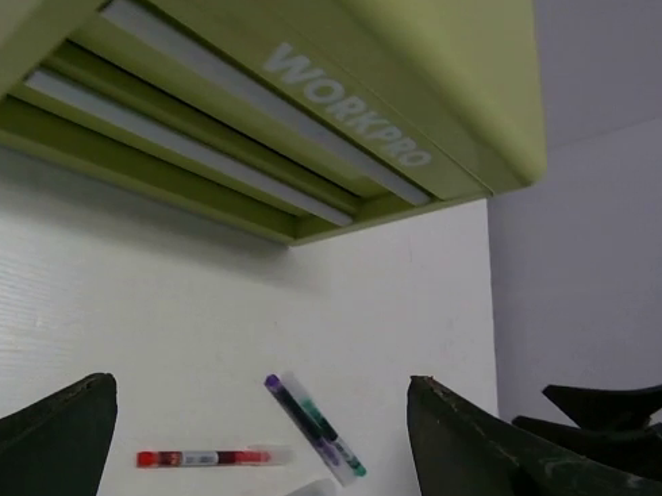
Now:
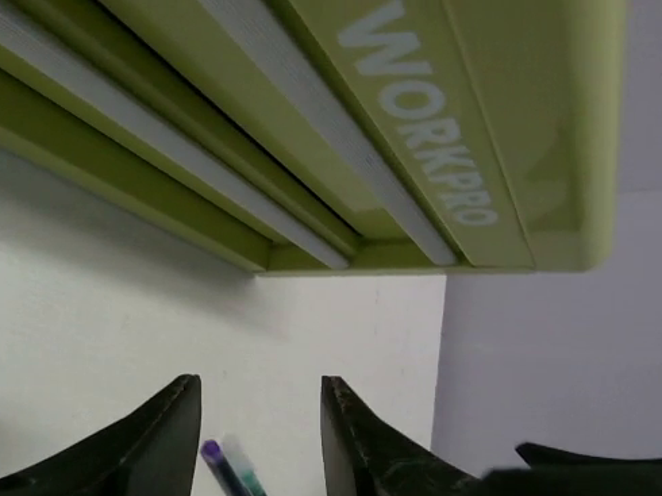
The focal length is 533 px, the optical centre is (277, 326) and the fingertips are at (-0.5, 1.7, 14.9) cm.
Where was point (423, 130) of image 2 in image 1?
[342, 107]
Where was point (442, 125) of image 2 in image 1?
[351, 101]
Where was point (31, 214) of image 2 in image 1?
[116, 218]
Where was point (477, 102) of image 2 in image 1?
[362, 83]
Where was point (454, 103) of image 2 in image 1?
[349, 87]
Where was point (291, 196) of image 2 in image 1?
[294, 175]
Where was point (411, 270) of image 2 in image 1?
[398, 215]
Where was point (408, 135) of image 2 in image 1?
[335, 112]
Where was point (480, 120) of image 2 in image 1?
[371, 94]
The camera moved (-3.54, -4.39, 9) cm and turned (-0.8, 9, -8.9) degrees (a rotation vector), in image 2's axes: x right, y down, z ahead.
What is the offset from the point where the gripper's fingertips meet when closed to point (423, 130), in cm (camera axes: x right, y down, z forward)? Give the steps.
In image 1: (342, 107)
Lens distortion: small
Corrected for the turn = (342, 107) rotated by (0.8, -9, 8.9) degrees = (292, 107)
Disparity in x = 292 - 423 = -131 px
Pixels from centre = 292 - 277 = 15 px
Depth = (focal length × move right - pixels from centre × move ahead) / disparity = (533 × (-3.54) - 15 × 9) / (-131) = (-1886.82 - 135) / (-131) = -2021.82 / (-131) = 15.4 cm
Right of the camera = (x - centre x) × depth / focal length = (423 - 277) × 15.4 / 533 = 4.2 cm
Down from the camera = (y - centre y) × depth / focal length = (130 - 326) × 15.4 / 533 = -5.7 cm
Offset = (right, down, depth) - fingertips = (4.2, -5.7, 15.4) - (-0.5, 1.7, 14.9) = (4.7, -7.4, 0.5) cm
Would closing now pinch that exact spot? no
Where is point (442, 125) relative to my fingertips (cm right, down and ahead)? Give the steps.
In image 1: (351, 101)
Lens distortion: small
Corrected for the turn = (351, 101) rotated by (0.8, -9, 8.9) degrees = (301, 103)
Disparity in x = 301 - 442 = -141 px
Pixels from centre = 301 - 277 = 24 px
Depth = (focal length × move right - pixels from centre × move ahead) / disparity = (533 × (-3.54) - 24 × 9) / (-141) = (-1886.82 - 216) / (-141) = -2102.82 / (-141) = 14.9 cm
Right of the camera = (x - centre x) × depth / focal length = (442 - 277) × 14.9 / 533 = 4.6 cm
Down from the camera = (y - centre y) × depth / focal length = (125 - 326) × 14.9 / 533 = -5.6 cm
Offset = (right, down, depth) - fingertips = (4.6, -5.6, 14.9) - (-0.5, 1.7, 14.9) = (5.1, -7.3, 0.0) cm
Would closing now pinch that exact spot? no
